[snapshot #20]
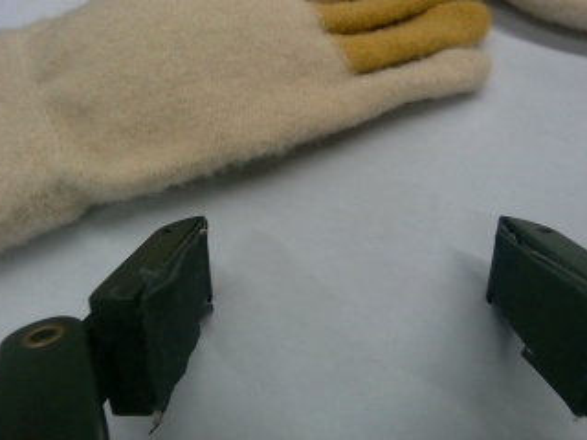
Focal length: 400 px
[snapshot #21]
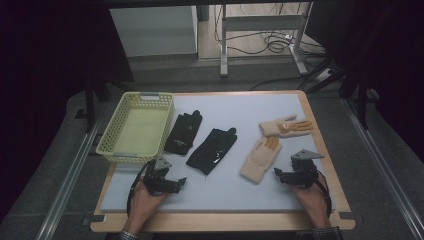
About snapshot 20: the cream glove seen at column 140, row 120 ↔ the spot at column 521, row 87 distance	0.127 m
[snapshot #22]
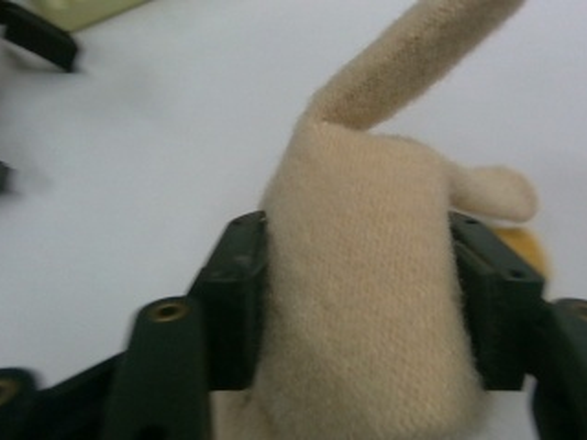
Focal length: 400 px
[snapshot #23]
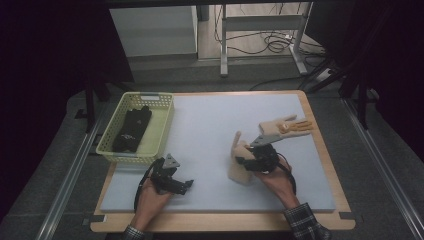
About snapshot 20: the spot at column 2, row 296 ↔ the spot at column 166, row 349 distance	0.070 m
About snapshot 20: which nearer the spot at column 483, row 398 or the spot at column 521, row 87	the spot at column 483, row 398
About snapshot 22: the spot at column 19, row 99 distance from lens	0.249 m
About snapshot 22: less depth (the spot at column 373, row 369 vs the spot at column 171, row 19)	the spot at column 373, row 369
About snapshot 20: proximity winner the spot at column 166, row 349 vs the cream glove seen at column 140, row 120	the spot at column 166, row 349
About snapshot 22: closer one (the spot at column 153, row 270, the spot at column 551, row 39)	the spot at column 153, row 270
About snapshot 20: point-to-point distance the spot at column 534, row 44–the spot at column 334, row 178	0.098 m
